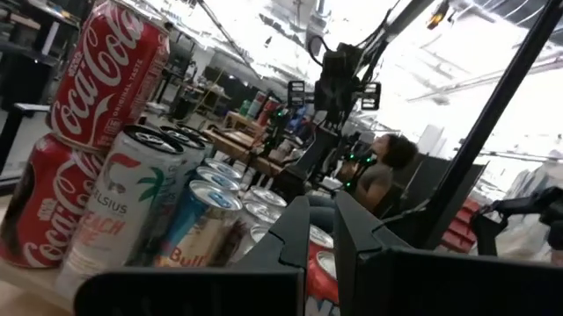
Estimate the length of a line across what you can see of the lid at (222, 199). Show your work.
Physical span ≈ 5.0 cm
Endpoints: (189, 186), (241, 207)
Span in pixels = √((241 - 189)² + (207 - 186)²) = 56 px
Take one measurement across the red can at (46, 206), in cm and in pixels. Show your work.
Physical span ≈ 11.5 cm
Endpoints: (20, 266), (72, 148)
Span in pixels = √((72 - 20)² + (266 - 148)²) = 129 px
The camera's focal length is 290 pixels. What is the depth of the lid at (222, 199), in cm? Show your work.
Depth = focal length × physical span / span in pixels = 290 × 5.0 / 56 = 25.9 cm
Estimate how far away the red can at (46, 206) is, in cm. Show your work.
Depth = focal length × physical span / span in pixels = 290 × 11.5 / 129 = 25.9 cm
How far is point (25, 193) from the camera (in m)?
0.24
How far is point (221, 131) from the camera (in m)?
2.00
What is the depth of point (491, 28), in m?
2.92
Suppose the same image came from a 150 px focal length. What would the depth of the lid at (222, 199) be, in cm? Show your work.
Depth = focal length × physical span / span in pixels = 150 × 5.0 / 56 = 13.4 cm
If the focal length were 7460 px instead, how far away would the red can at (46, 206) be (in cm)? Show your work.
Depth = focal length × physical span / span in pixels = 7460 × 11.5 / 129 = 665.0 cm
